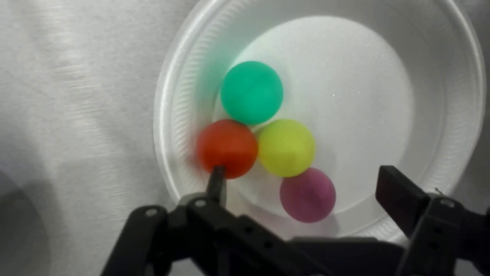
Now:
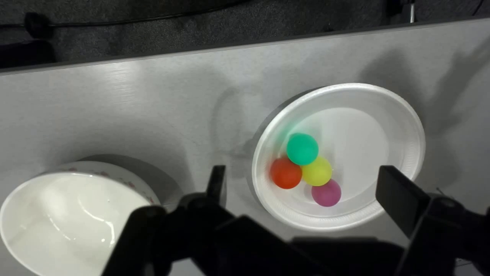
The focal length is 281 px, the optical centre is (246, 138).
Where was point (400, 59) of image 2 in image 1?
out of view
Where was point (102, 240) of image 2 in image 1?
out of view
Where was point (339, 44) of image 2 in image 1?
out of view
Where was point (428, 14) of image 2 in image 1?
hidden
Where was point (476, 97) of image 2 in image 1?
out of view
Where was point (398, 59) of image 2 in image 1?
out of view
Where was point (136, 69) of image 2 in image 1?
out of view
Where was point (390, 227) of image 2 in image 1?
hidden
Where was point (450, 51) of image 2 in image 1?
out of view
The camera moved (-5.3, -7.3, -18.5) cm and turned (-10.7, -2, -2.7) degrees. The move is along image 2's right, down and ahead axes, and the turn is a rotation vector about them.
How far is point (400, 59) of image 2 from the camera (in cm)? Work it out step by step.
Match in image 1: out of view, so can't triangulate
Estimated depth ≈ 33.8 cm
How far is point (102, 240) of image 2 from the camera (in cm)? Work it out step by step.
Match in image 1: out of view, so can't triangulate
Estimated depth ≈ 38.8 cm
